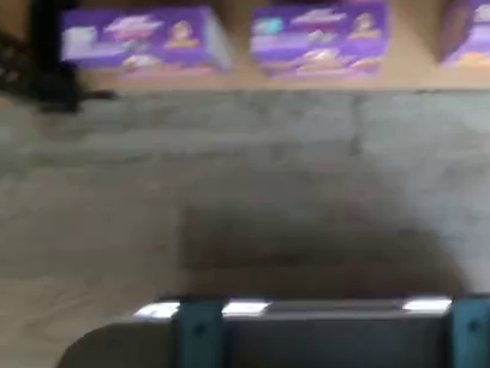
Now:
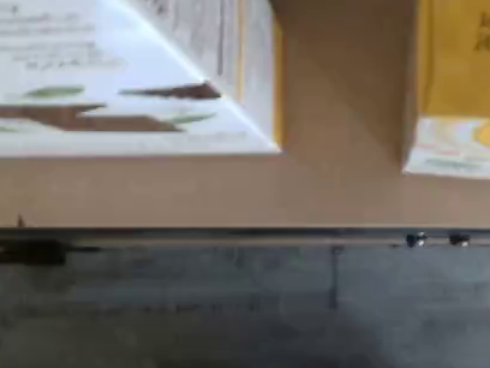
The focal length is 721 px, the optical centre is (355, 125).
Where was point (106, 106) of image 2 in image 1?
out of view
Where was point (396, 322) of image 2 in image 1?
[418, 168]
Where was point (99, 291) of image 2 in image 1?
[116, 139]
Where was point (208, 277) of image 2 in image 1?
[229, 125]
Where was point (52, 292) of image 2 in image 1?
[67, 141]
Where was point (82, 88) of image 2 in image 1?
out of view
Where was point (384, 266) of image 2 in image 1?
[407, 114]
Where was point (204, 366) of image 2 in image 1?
[228, 211]
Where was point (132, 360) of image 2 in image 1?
[154, 206]
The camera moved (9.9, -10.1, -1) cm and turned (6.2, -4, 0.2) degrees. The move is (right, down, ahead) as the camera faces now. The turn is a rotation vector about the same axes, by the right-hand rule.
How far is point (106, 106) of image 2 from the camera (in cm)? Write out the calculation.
Match in image 1: out of view, so can't triangulate
Estimated depth ≈ 18.3 cm
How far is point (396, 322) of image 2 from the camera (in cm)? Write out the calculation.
Match in image 1: (418, 168)
Lens distortion: small
With the camera's turn undone = (418, 168) rotated by (-6.2, 4, -0.2) degrees = (471, 248)
Shift in x = 471 − 396 = 75 px
Pixels from centre = 471 − 355 = 116 px
Depth = (focal length × move right − pixels from centre × move ahead) ÷ shift = (721 × 9.9 − 116 × (-1)) ÷ 75 = (7137.9 − (-116)) ÷ 75 = 7253.9 ÷ 75 = 96.7 cm
